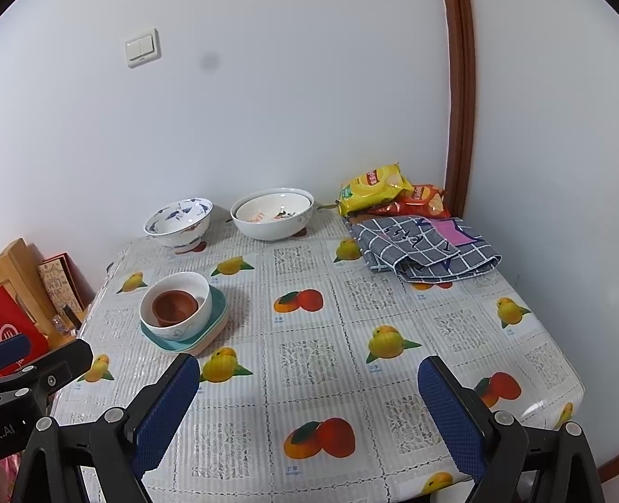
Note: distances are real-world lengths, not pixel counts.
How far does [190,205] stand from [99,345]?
420 mm

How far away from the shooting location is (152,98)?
542 millimetres

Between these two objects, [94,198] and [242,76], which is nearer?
[242,76]

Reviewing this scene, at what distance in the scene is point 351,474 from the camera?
0.231 m

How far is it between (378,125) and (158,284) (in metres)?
0.629

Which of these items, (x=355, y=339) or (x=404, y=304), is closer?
(x=355, y=339)

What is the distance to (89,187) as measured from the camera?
61.7cm

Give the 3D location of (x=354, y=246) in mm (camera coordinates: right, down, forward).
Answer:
(95, -12, 586)

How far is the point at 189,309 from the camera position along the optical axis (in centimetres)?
39.5

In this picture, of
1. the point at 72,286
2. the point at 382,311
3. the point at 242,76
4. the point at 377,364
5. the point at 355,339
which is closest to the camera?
the point at 377,364

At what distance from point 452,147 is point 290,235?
0.533m

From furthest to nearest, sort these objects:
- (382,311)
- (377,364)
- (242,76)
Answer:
(242,76) → (382,311) → (377,364)

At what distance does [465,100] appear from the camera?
0.601 meters

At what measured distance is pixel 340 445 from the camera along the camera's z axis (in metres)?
0.262

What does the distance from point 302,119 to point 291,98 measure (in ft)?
0.201

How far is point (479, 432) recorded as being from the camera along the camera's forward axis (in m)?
0.058

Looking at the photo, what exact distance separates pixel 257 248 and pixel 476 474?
1.933 feet

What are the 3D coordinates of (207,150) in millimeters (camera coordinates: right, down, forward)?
(-255, -258, 646)

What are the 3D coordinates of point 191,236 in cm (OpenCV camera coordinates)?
(-26.2, -3.8, 59.3)

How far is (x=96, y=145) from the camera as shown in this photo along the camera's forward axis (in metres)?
0.563

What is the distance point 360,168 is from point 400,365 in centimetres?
54.2

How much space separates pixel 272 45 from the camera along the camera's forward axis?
52.9 centimetres

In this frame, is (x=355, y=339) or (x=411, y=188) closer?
(x=355, y=339)
